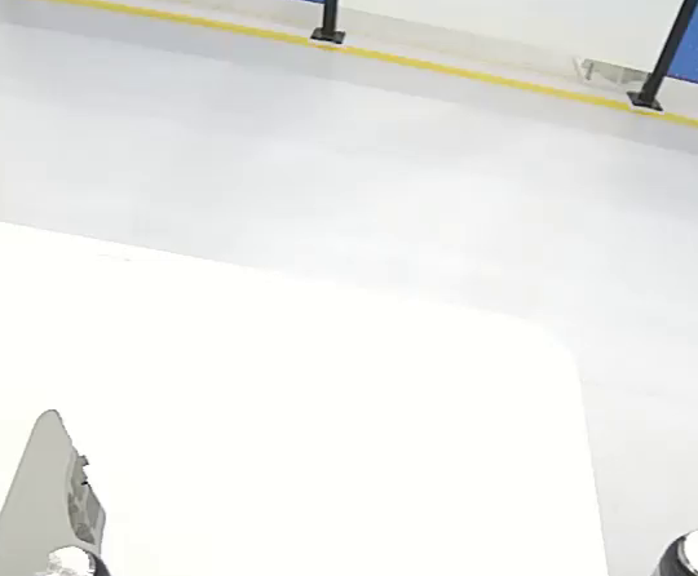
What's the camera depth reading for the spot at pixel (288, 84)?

about 8.2 ft

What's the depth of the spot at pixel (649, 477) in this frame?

about 4.1 ft

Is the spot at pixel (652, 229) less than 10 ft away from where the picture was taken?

yes

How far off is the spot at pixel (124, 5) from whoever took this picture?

about 9.2 ft

